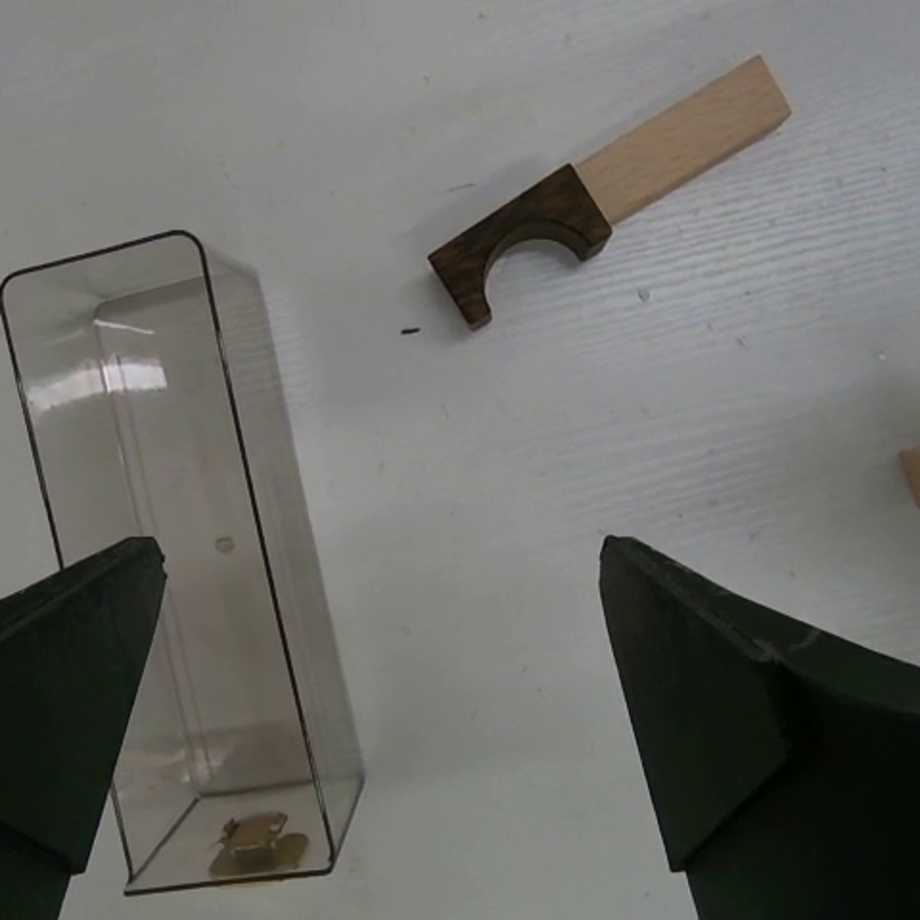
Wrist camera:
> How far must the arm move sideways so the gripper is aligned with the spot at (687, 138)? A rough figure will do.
0.11 m to the right.
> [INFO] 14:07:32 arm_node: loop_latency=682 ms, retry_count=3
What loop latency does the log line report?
682 ms
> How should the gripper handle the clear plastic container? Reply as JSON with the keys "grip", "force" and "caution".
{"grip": "close the fingers on the outside of two opposite side walls", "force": "gentle", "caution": "the thin clear walls may flex, crack or scratch if squeezed hard"}
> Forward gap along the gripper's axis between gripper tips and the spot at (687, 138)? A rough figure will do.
It's 0.18 m.
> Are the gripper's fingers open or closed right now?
Open
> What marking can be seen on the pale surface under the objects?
Small scattered dark specks
